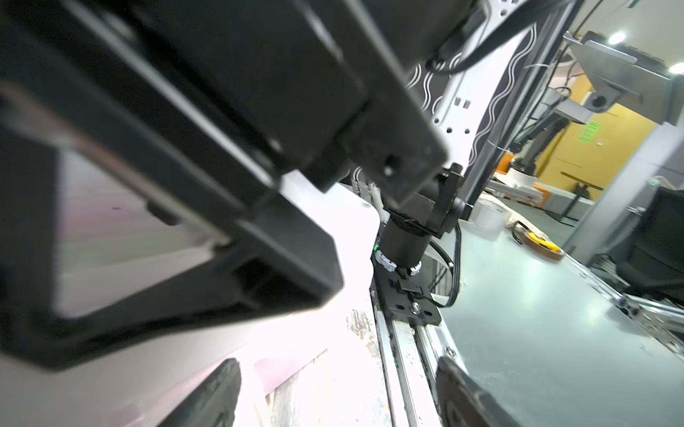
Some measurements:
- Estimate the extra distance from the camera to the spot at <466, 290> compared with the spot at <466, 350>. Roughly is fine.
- 8 centimeters
